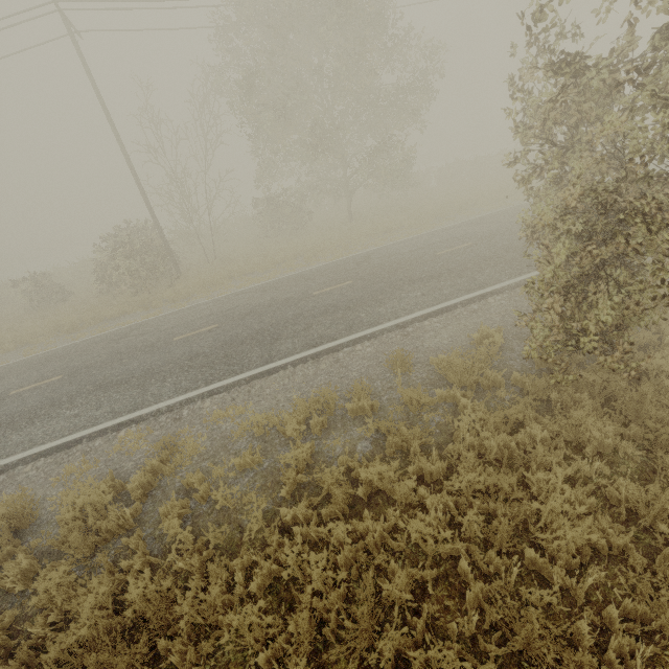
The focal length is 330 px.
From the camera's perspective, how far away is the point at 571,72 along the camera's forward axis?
504 centimetres

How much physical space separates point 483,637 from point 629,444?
3435 millimetres

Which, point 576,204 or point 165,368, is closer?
point 576,204

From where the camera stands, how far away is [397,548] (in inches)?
173

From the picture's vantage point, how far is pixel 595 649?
127 inches

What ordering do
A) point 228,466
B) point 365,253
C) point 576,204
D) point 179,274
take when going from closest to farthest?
point 576,204 → point 228,466 → point 365,253 → point 179,274

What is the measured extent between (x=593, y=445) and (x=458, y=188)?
21.8 m

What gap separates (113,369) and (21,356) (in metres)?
7.37

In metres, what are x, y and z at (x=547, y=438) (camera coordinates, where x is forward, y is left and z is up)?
(5.15, -3.27, -1.60)

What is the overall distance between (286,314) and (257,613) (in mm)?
8165

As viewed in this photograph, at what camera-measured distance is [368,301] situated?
10.5m

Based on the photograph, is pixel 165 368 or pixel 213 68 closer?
pixel 165 368

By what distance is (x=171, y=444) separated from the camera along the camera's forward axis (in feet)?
23.0

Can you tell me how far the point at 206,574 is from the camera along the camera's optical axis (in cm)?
439

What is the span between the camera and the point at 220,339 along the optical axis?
34.2 ft

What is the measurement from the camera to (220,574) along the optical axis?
4.52 metres

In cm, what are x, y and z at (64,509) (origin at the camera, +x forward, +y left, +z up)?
(539, 435, -282)

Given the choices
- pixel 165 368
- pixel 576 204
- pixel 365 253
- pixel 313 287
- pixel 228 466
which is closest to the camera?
pixel 576 204

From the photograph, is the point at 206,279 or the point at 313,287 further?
the point at 206,279

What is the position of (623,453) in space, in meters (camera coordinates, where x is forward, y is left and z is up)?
(4.91, -4.25, -1.74)

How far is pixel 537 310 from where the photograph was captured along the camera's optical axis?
6.42 meters

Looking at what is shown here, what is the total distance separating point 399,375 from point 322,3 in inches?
694
